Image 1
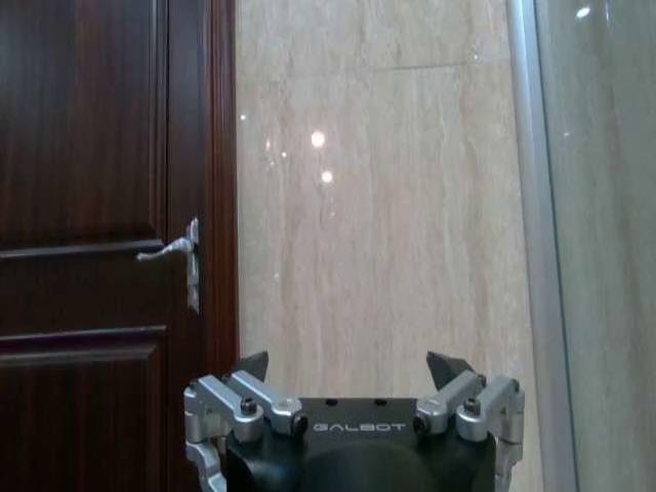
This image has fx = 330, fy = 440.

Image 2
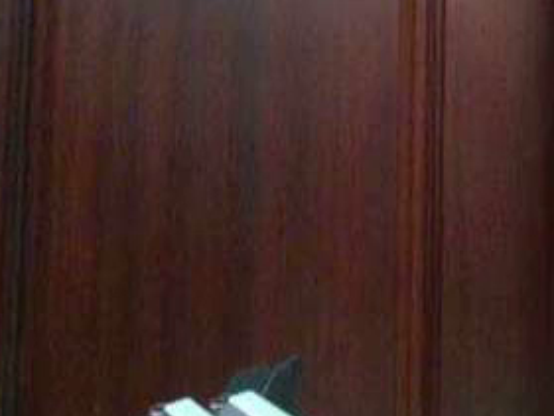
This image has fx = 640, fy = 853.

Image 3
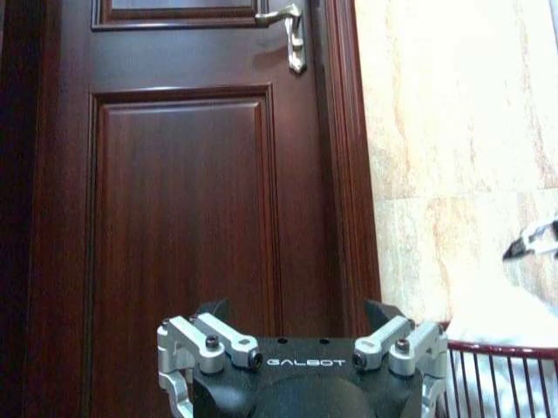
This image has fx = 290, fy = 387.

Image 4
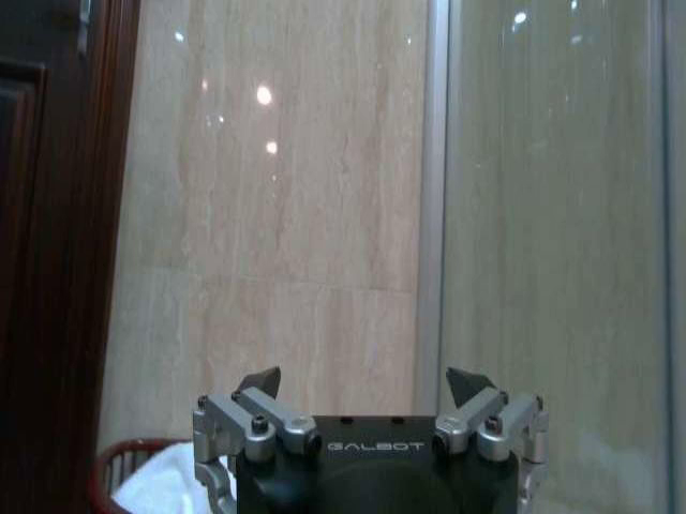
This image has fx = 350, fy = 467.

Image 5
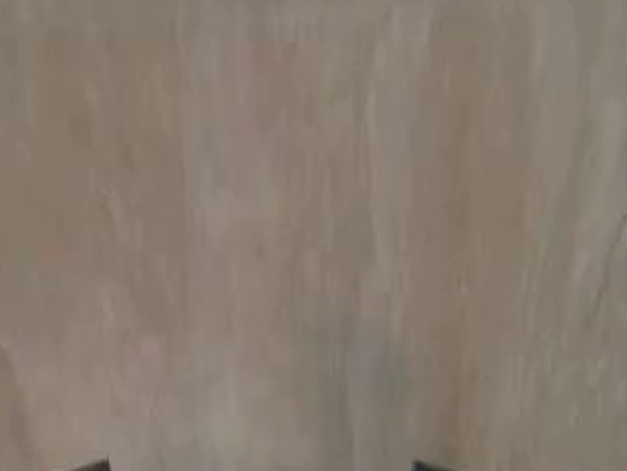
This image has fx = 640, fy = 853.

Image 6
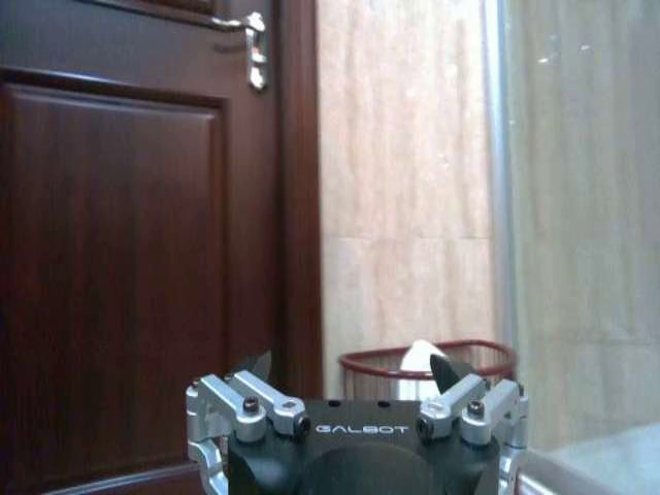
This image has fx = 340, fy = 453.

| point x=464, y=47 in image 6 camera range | 0.905 m |
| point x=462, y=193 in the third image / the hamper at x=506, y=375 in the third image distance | 0.303 m |
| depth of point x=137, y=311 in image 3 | 0.611 m |
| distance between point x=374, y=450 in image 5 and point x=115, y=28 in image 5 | 0.215 m |
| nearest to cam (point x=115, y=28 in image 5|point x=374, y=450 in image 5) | point x=115, y=28 in image 5 |
